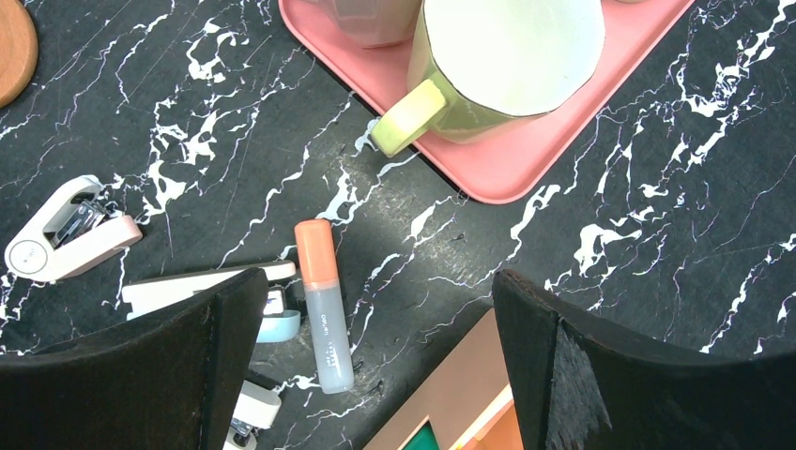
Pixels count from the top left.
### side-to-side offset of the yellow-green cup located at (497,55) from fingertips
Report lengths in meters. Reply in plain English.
With respect to the gripper tips, the lateral displacement of the yellow-green cup located at (497,55) is 0.052 meters to the right.

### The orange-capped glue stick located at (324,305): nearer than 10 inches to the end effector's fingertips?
Yes.

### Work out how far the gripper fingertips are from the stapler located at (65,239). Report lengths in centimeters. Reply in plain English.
The gap between the jaw tips and the stapler located at (65,239) is about 22.2 centimeters.

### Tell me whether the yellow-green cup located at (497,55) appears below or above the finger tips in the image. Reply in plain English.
In the image, the yellow-green cup located at (497,55) is above the finger tips.

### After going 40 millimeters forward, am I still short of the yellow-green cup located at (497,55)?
Yes.

